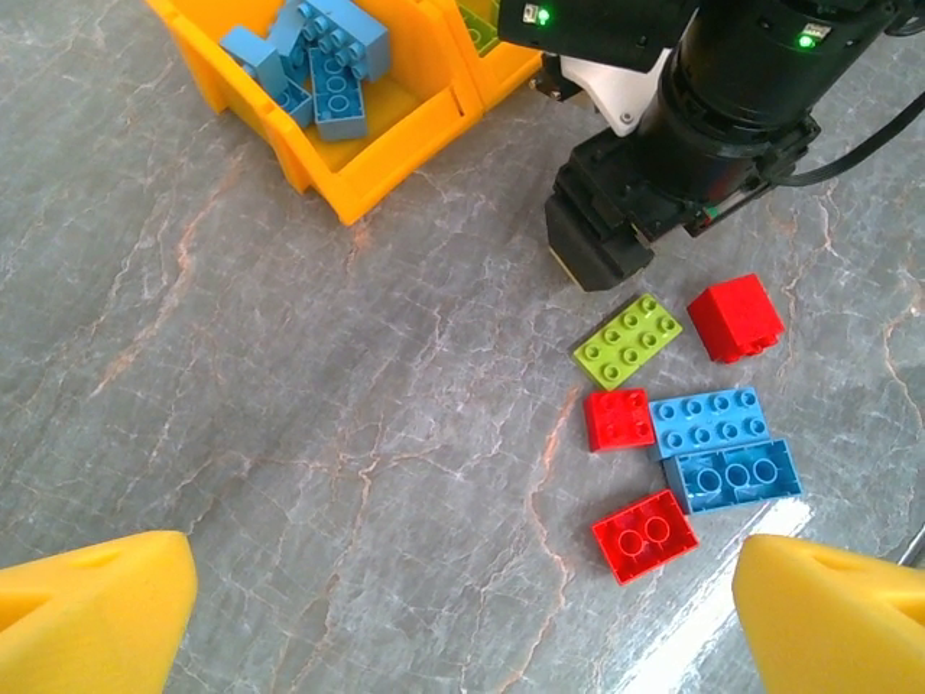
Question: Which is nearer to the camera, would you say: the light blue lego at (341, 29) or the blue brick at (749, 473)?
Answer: The blue brick

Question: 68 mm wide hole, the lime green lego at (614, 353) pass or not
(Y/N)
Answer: Y

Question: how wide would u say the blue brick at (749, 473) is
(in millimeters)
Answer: About 31 mm

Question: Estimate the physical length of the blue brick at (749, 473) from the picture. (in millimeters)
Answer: About 68 mm

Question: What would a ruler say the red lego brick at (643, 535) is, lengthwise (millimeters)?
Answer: About 46 mm

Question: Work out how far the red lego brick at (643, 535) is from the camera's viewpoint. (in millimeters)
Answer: About 296 mm

